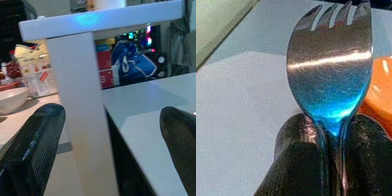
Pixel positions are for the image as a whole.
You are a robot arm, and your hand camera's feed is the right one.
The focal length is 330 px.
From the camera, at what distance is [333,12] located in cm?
12.4

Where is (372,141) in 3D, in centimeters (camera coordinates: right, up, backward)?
(1.9, -1.0, -7.8)

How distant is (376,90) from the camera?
35.4cm

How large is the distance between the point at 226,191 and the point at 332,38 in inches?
7.81

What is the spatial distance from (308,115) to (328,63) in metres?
0.019

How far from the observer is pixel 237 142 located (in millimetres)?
326

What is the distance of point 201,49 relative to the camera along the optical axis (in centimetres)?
54.3

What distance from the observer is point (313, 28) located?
11.8 centimetres

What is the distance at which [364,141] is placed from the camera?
0.258ft

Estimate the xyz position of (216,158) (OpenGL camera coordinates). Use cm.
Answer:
(-7.1, -5.6, -30.4)

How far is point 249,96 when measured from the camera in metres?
0.399

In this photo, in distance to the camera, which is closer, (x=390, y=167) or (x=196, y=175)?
(x=390, y=167)

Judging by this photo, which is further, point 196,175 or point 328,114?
point 196,175

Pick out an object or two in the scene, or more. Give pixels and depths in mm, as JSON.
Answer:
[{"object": "fork", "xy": [331, 63], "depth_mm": 106}]

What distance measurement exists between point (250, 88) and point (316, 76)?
0.318 m

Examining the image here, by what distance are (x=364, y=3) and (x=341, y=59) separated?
0.035 m

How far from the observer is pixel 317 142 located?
83 millimetres
